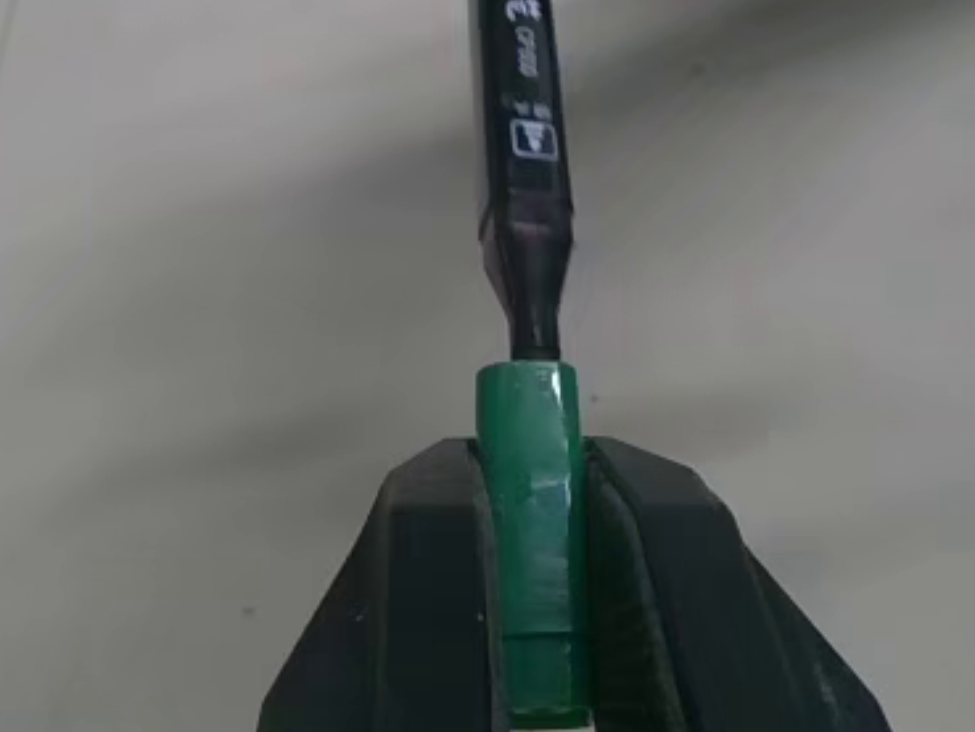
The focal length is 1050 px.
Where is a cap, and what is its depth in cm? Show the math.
Pixel: (529, 535)
Opposite edges: (523, 360), (550, 729)
Size in pixels = sqrt((550 - 523)**2 + (729 - 360)**2) = 370 px
True size ~ 3.3 cm
Depth = focal length * true size / size in pixels = 1050 * 3.3 / 370 = 9.4 cm
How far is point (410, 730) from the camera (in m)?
0.061
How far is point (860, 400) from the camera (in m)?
0.204
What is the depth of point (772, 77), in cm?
25.8
